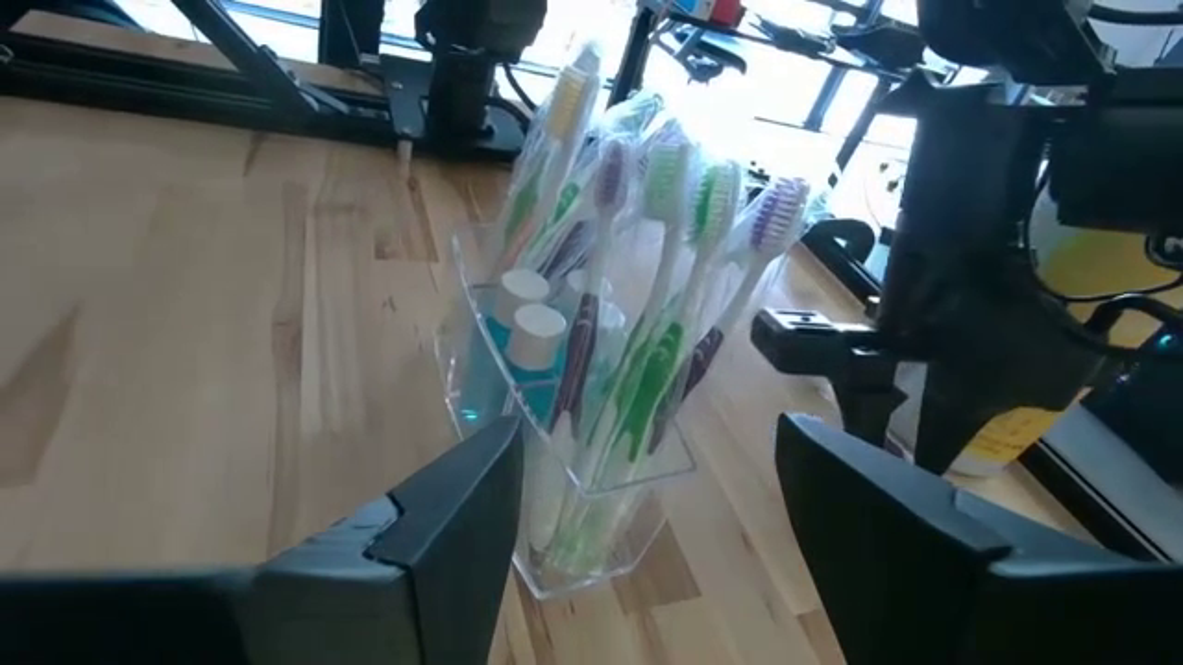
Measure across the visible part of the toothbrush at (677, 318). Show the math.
Real size ≈ 12.0 cm
Endpoints: (630, 458), (731, 161)
Size in the image = sqrt((731 - 630)^2 + (458 - 161)^2) = 314 px
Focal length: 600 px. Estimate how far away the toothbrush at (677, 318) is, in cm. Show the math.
Depth = focal length * real size / size in the image = 600 * 12.0 / 314 = 22.9 cm
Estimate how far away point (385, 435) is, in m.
0.30
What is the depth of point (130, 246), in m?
0.35
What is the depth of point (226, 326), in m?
0.32
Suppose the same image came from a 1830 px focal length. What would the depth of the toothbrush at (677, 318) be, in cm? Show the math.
Depth = focal length * real size / size in the image = 1830 * 12.0 / 314 = 69.9 cm
